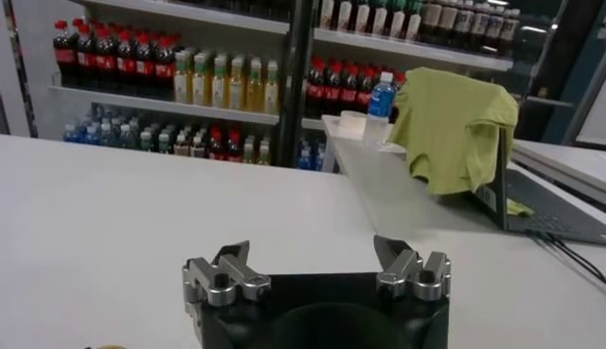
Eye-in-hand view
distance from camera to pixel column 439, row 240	19.2 in
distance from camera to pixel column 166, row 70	47.7 in
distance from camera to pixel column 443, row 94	23.7 in
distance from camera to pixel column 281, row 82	49.7 in
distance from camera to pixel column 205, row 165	23.5 in
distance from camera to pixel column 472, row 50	52.3 in
